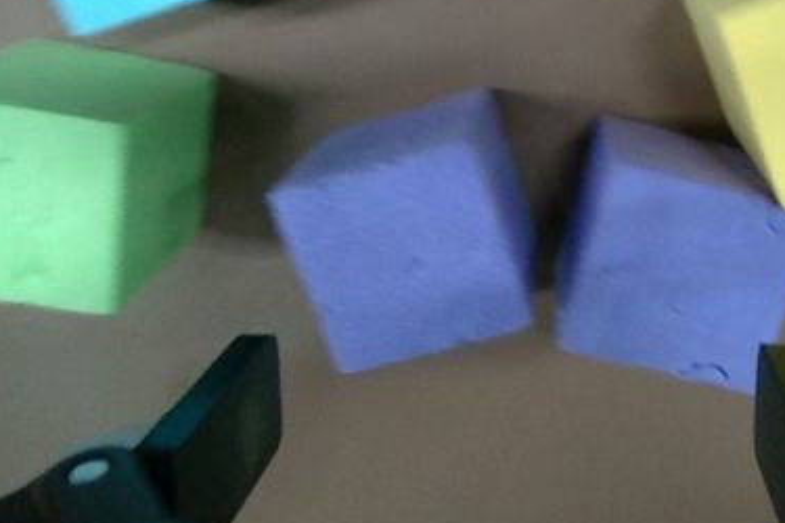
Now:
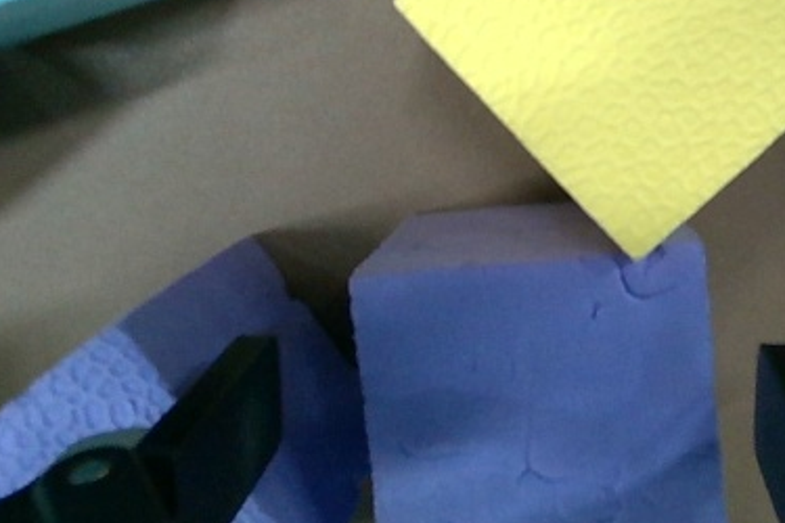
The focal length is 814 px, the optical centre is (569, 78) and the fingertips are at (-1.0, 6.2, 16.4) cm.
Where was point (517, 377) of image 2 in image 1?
[687, 251]
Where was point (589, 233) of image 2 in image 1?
[746, 177]
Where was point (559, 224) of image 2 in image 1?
[717, 161]
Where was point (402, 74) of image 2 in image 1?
[635, 23]
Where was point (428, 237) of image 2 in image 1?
[636, 141]
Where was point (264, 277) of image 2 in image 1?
[493, 118]
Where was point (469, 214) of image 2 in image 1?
[649, 129]
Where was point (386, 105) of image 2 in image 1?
[615, 38]
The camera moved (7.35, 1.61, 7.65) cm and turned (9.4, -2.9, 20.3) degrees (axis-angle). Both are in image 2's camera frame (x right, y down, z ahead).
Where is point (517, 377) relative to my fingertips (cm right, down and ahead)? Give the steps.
Same point in image 1: (687, 251)
Lens distortion: small
Without the rotation = (687, 251) rotated by (-9.4, 2.9, -20.3) degrees = (815, 333)
Disparity in x = 815 - 517 = 298 px
Pixels from centre = 815 - 569 = 246 px
Depth = (focal length * move right - pixels from centre * move ahead) / disparity = (814 * 7.35 - 246 * 7.65) / 298 = (5982.9 - 1881.9) / 298 = 4101 / 298 = 13.8 cm
Right of the camera = (x - centre x) * depth / focal length = (517 - 569) * 13.8 / 814 = -0.9 cm
Down from the camera = (y - centre y) * depth / focal length = (377 - 78) * 13.8 / 814 = 5.1 cm
From the fingertips = (right, down, depth) - fingertips = (-0.9, 5.1, 13.8) - (-1.0, 6.2, 16.4) = (0.1, -1.1, -2.6) cm
Between the fingers? maybe
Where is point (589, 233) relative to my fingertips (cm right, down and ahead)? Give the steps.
Same point in image 1: (746, 177)
Lens distortion: small
Without the rotation = (746, 177) rotated by (-9.4, 2.9, -20.3) degrees = (843, 237)
Disparity in x = 843 - 589 = 254 px
Pixels from centre = 843 - 569 = 274 px
Depth = (focal length * move right - pixels from centre * move ahead) / disparity = (814 * 7.35 - 274 * 7.65) / 254 = (5982.9 - 2096.1) / 254 = 3886.8 / 254 = 15.3 cm
Right of the camera = (x - centre x) * depth / focal length = (589 - 569) * 15.3 / 814 = 0.4 cm
Down from the camera = (y - centre y) * depth / focal length = (233 - 78) * 15.3 / 814 = 2.9 cm
From the fingertips = (right, down, depth) - fingertips = (0.4, 2.9, 15.3) - (-1.0, 6.2, 16.4) = (1.4, -3.3, -1.1) cm
Between the fingers? no
